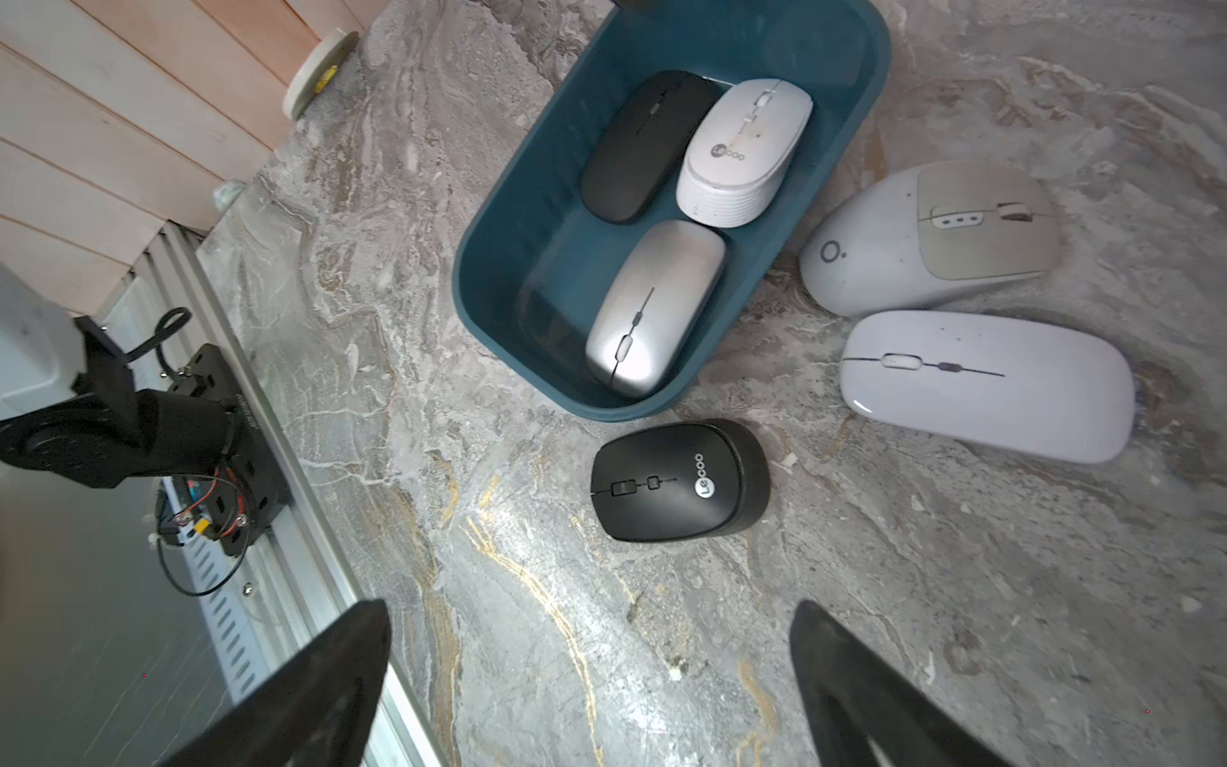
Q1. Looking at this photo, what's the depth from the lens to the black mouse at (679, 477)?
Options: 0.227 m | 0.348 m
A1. 0.227 m

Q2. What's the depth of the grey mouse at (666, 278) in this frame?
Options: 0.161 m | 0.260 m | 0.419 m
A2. 0.260 m

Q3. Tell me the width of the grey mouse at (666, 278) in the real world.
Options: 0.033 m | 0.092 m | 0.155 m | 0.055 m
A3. 0.055 m

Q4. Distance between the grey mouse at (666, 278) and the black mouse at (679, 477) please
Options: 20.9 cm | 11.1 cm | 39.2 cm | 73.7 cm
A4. 11.1 cm

